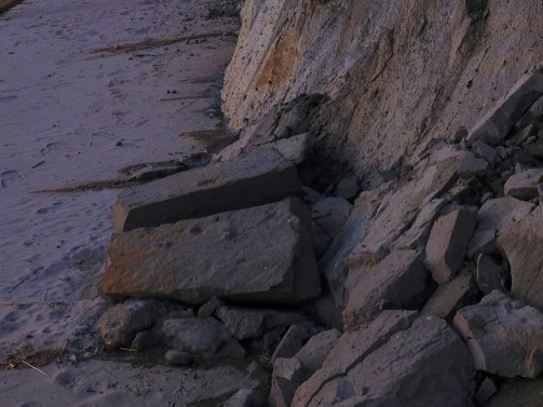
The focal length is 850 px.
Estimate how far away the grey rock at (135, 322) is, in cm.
389.3
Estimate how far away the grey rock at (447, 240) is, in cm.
330.5
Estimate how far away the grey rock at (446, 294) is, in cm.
317.0
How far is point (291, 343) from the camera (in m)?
3.574
